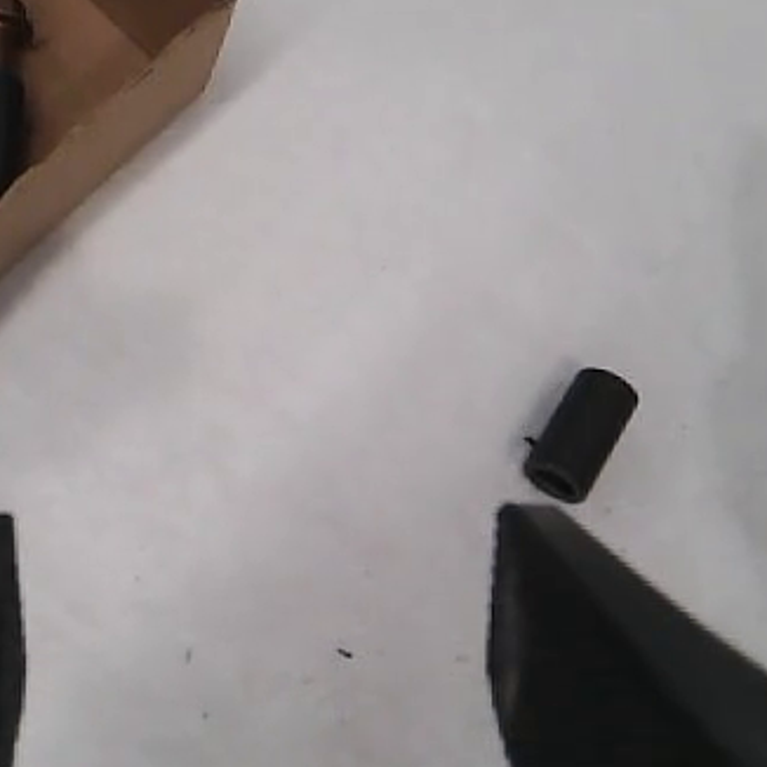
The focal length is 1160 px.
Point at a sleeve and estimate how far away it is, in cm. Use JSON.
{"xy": [584, 436], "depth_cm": 31.1}
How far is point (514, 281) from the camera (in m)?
0.34
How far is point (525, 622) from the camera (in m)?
0.10
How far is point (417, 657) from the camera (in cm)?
29.6
